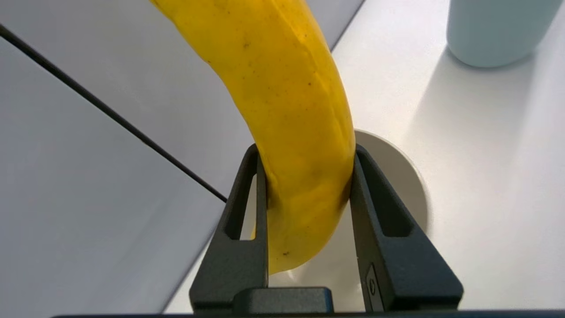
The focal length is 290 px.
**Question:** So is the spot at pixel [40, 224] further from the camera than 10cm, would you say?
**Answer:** yes

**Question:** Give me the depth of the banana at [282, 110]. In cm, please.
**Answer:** 8.7cm

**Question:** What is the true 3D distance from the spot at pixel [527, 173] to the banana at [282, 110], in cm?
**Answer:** 21.9cm

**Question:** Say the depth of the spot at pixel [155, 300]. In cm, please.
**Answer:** 25.1cm

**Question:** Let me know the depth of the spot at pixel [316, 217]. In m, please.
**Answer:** 0.106m

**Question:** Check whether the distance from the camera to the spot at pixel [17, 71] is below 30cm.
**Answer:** yes

